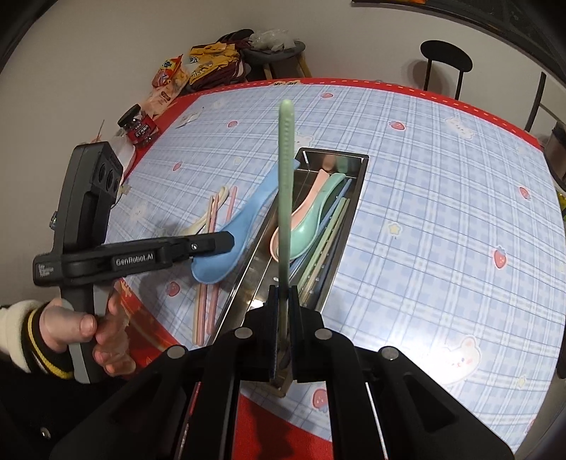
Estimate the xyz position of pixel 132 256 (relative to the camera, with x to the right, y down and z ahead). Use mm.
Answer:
(-95, 13, 115)

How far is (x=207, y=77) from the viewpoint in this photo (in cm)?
72.1

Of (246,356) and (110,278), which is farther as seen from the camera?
(110,278)

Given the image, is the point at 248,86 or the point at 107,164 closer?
the point at 107,164

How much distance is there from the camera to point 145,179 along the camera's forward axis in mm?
478

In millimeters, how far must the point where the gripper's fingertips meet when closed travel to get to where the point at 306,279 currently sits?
116

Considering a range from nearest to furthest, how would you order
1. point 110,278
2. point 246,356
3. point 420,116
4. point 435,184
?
point 246,356
point 110,278
point 435,184
point 420,116

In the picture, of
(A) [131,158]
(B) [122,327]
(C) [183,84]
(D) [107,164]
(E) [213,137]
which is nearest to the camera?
(D) [107,164]

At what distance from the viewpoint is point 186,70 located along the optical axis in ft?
2.388

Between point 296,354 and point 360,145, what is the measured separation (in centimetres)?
32.8

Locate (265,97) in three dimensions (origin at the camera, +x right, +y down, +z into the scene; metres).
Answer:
(-0.041, -0.353, 0.475)

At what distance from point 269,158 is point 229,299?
244 mm

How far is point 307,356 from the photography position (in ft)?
0.221

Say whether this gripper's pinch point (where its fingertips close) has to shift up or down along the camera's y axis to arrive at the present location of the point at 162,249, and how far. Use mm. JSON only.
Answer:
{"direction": "up", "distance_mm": 27}

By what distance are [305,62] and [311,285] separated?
1261mm

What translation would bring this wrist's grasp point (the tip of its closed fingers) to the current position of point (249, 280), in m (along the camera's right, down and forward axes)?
(-0.037, 0.014, 0.108)

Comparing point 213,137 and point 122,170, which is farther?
point 213,137

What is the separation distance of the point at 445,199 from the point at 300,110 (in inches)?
13.02

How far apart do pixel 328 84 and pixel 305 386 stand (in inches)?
23.13

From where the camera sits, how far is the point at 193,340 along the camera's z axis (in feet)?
0.813

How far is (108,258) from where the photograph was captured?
10.1 centimetres

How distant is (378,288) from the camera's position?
0.215m

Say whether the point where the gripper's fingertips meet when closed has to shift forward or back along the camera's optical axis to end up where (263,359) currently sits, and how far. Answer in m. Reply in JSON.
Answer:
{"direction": "back", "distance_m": 0.064}

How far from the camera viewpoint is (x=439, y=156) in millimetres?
260

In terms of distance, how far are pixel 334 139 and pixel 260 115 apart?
20.1 centimetres

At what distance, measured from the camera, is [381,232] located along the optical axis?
0.242 m

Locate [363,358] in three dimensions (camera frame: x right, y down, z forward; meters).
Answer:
(0.029, 0.044, 0.064)
